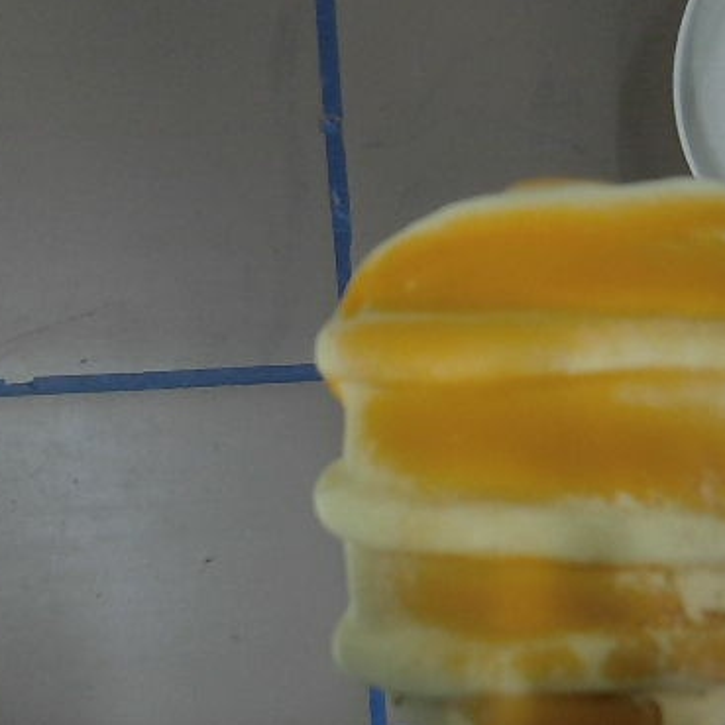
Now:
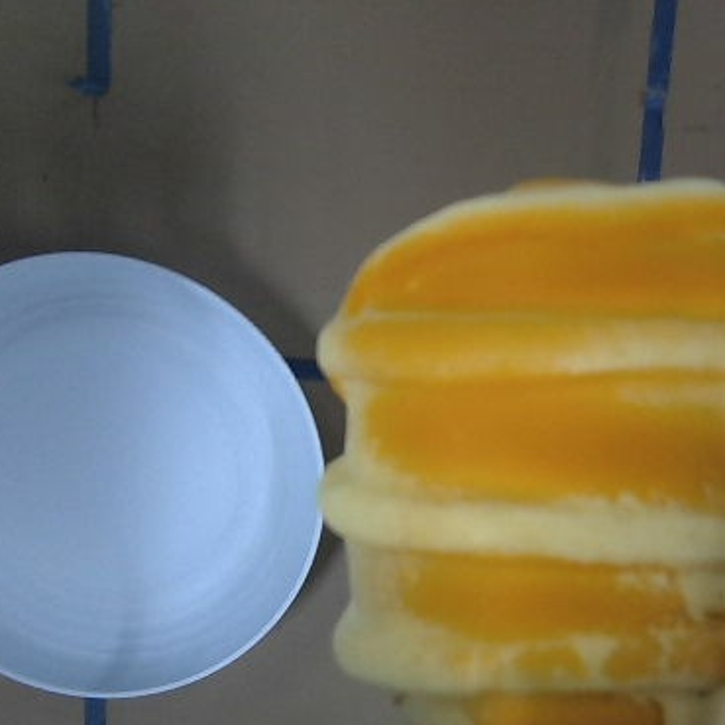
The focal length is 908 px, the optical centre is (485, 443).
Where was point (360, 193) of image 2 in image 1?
[96, 232]
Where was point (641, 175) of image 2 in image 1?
[332, 190]
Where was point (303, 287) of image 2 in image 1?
[64, 316]
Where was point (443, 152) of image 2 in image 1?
[160, 190]
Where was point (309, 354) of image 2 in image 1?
[79, 370]
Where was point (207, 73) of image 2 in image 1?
out of view
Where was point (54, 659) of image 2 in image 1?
out of view
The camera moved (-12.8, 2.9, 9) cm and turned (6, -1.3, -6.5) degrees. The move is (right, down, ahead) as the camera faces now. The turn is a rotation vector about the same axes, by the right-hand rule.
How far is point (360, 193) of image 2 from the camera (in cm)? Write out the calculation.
Same point in image 1: (96, 232)
Lens distortion: small
With the camera's turn undone = (96, 232) rotated by (-6, 1.3, 6.5) degrees = (148, 291)
Parallax in x = 148 − 360 = -212 px
Pixels from centre = 148 − 485 = -337 px
Depth = (focal length × move right − pixels from centre × move ahead) / parallax = (908 × (-12.8) − (-337) × 9) / (-212) = (-11622.4 − (-3033)) / (-212) = -8589.4 / (-212) = 40.5 cm
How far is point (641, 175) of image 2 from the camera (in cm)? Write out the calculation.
Same point in image 1: (332, 190)
Lens distortion: small
With the camera's turn undone = (332, 190) rotated by (-6, 1.3, 6.5) degrees = (380, 276)
Parallax in x = 380 − 641 = -261 px
Pixels from centre = 380 − 485 = -105 px
Depth = (focal length × move right − pixels from centre × move ahead) / parallax = (908 × (-12.8) − (-105) × 9) / (-261) = (-11622.4 − (-945)) / (-261) = -10677.4 / (-261) = 40.9 cm
